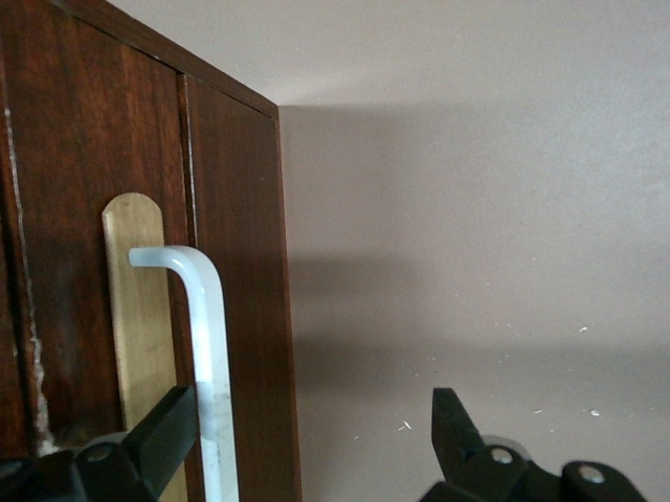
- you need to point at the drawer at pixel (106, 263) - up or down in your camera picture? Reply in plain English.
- In image space, the end effector points at the drawer at pixel (106, 263) after moving up.
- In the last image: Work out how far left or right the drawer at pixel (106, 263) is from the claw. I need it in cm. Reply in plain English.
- Taken left-right from the claw, the drawer at pixel (106, 263) is located 7.4 centimetres left.
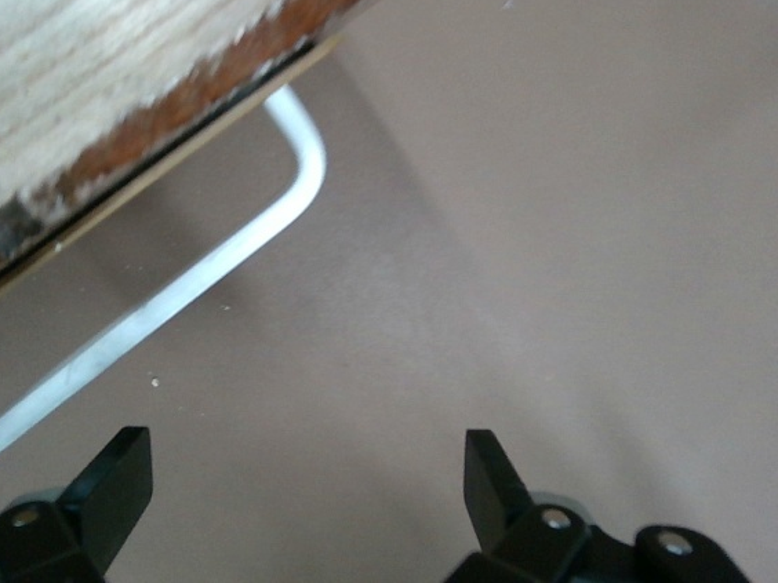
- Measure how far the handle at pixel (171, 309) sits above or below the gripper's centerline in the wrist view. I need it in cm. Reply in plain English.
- In the wrist camera image, the vertical offset of the handle at pixel (171, 309) from the gripper's pointing line is 2.5 centimetres up.
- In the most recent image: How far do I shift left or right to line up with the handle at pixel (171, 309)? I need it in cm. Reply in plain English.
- The lateral move that lines the hand up with the handle at pixel (171, 309) is 7.9 centimetres left.
